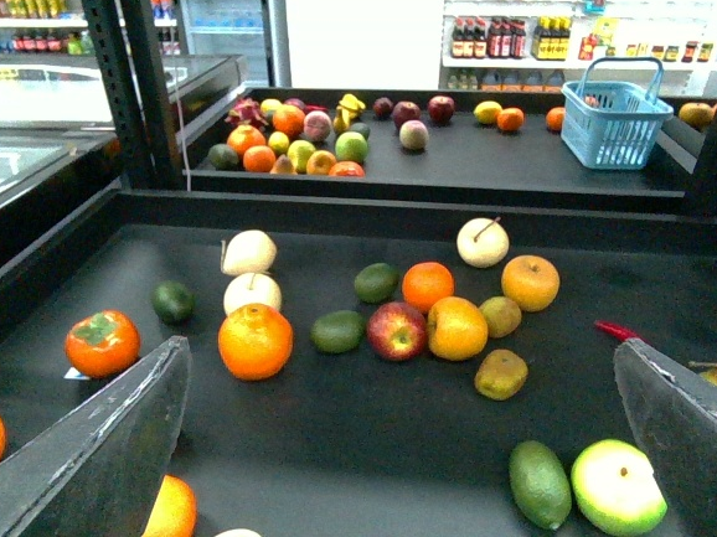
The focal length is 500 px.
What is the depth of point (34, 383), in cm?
66.3
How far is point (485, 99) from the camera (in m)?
1.786
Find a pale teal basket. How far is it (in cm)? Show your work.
Position in the image: (610, 134)
Edge pixels: (566, 113), (672, 113)
Size in pixels = 672 - 566 = 106 px
Real size ~ 27.5 cm
Distance = focal length * real size / size in pixels = 500 * 27.5 / 106 = 129.7 cm
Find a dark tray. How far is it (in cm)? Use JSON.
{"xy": [354, 444], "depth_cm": 57.6}
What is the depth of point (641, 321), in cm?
76.1
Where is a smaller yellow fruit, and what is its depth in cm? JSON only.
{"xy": [486, 112], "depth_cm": 164.8}
